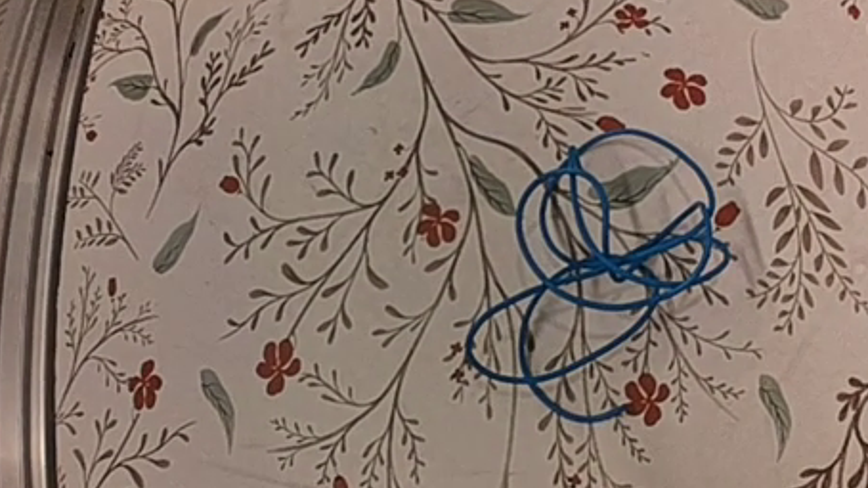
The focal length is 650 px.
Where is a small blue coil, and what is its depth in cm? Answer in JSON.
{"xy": [693, 226], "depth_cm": 19.6}
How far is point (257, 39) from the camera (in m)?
0.264
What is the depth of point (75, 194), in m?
0.266
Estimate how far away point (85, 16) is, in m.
0.310
